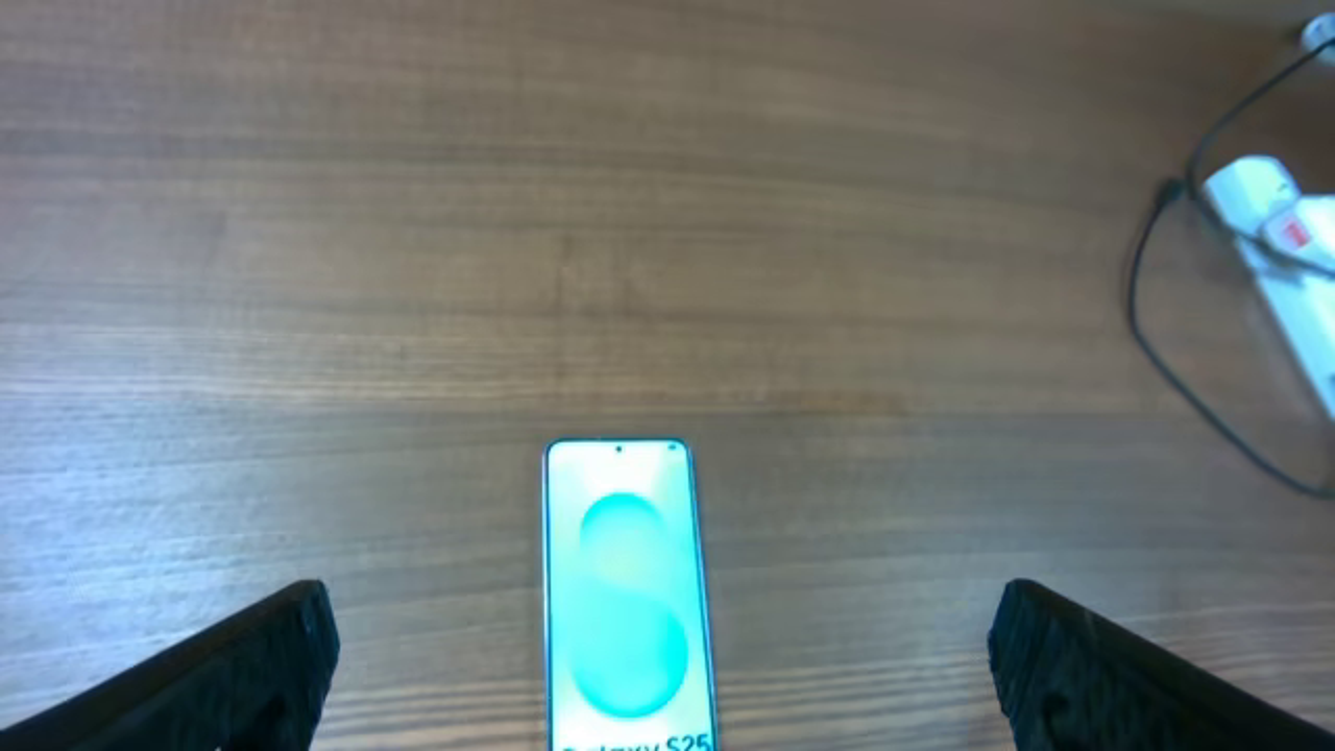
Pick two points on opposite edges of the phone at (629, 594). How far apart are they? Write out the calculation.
Physical size ≈ 7.1 cm
Endpoints: (545, 597), (705, 593)
Size in the image = sqrt((705 - 545)^2 + (597 - 593)^2) = 160 px
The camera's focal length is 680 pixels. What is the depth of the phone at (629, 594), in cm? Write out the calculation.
Depth = focal length * physical size / size in the image = 680 * 7.1 / 160 = 30.2 cm
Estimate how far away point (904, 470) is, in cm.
36.1
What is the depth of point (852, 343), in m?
0.385
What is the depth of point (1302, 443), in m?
0.440
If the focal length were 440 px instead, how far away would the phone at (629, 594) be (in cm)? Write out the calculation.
Depth = focal length * physical size / size in the image = 440 * 7.1 / 160 = 19.5 cm
